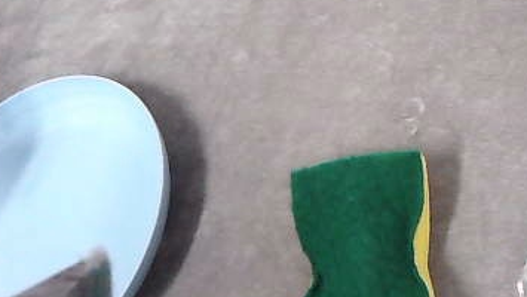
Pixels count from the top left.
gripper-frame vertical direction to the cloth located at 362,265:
Down.
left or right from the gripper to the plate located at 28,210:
Left.
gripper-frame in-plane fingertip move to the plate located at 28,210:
Left 18.5 centimetres; down 12.2 centimetres.
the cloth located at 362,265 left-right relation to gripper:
Right.
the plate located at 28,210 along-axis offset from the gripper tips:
26.8 centimetres.
